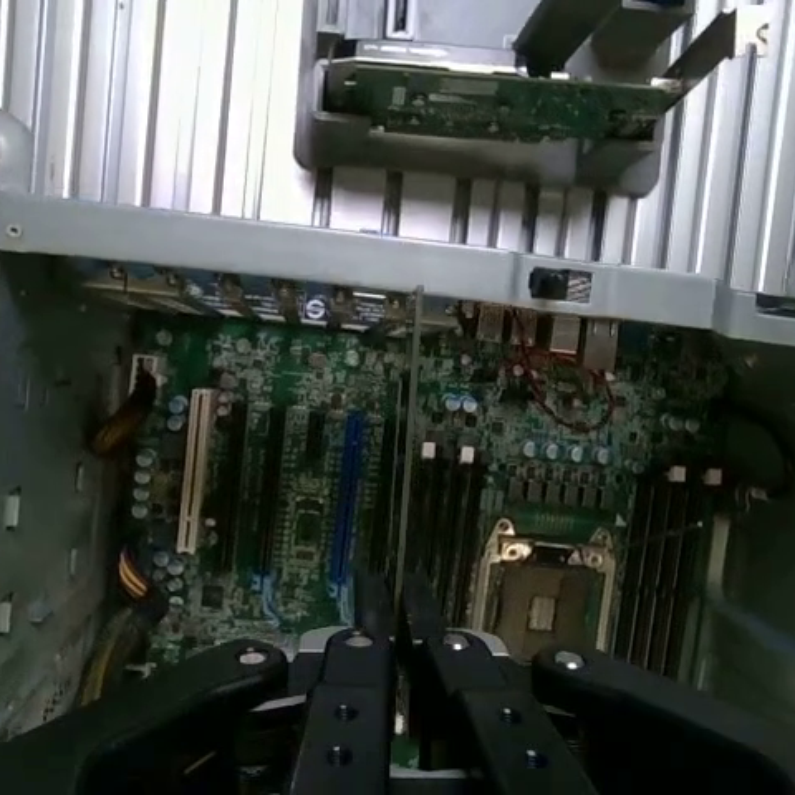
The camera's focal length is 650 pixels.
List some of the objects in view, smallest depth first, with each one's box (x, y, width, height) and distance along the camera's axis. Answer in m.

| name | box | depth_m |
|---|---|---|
| green circuit board | [330, 61, 347, 81] | 0.315 |
| green circuit board | [124, 315, 601, 347] | 0.349 |

